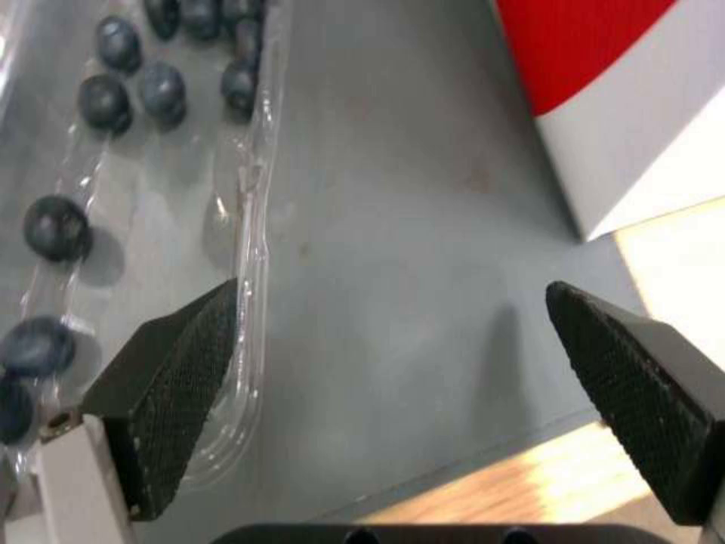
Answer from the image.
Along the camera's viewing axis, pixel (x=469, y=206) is 6.2 inches out.
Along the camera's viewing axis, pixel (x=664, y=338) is 3.3 inches out.
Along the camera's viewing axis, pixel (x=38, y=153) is 6.2 inches out.
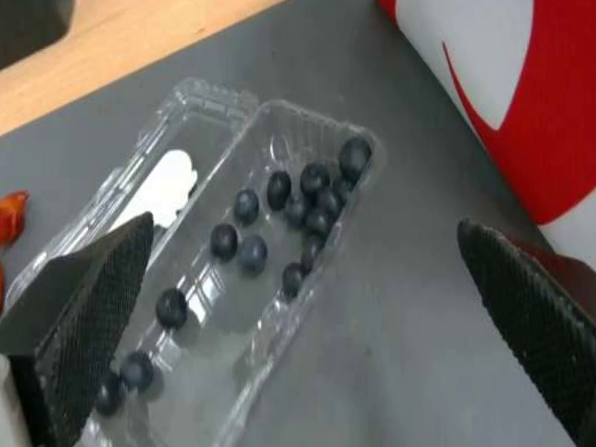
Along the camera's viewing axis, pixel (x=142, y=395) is 8.5 inches out.
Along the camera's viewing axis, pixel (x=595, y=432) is 3.0 inches out.
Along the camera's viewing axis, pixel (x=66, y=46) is 18.1 inches out.
